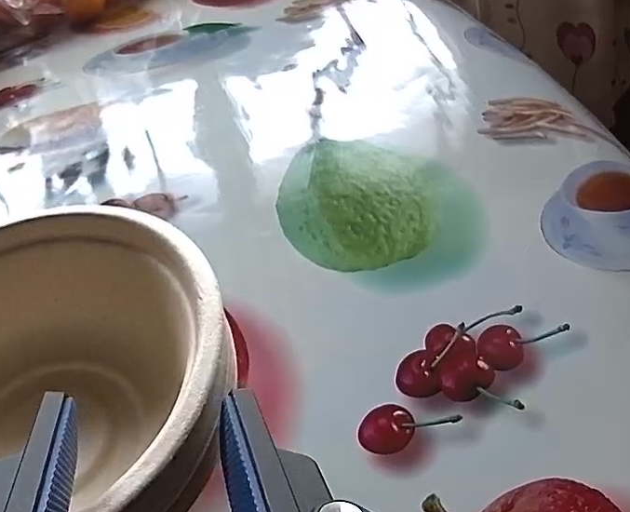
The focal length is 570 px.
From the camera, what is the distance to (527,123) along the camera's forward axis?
11.19 inches

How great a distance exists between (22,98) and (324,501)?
0.38 meters

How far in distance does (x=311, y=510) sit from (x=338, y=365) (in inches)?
4.65

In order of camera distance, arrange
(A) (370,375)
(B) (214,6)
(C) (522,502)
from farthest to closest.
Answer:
(B) (214,6), (A) (370,375), (C) (522,502)

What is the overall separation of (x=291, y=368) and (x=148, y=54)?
0.951ft

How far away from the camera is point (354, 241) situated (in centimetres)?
24.1

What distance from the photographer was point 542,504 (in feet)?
0.52

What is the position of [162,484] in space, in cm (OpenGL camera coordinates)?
(-2.9, -4.6, -10.6)

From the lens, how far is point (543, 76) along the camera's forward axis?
32.3 cm

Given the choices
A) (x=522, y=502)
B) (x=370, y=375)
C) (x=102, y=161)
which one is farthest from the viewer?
(x=102, y=161)

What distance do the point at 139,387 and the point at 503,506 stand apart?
0.12 m

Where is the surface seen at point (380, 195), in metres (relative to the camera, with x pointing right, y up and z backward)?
(0.030, 0.027, -0.260)

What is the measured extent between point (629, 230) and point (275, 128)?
18.8cm

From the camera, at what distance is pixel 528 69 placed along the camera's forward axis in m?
0.33

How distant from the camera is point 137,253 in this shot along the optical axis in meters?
0.16

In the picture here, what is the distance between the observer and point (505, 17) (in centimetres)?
51.9

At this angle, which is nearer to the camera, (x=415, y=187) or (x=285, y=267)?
(x=285, y=267)

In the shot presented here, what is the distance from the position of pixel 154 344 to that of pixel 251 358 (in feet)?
0.17

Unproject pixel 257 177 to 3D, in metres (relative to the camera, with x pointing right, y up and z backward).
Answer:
(-0.027, 0.038, -0.276)

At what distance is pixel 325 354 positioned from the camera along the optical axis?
0.20 meters

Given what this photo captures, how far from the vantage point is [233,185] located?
273 millimetres

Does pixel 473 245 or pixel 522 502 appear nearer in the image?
pixel 522 502
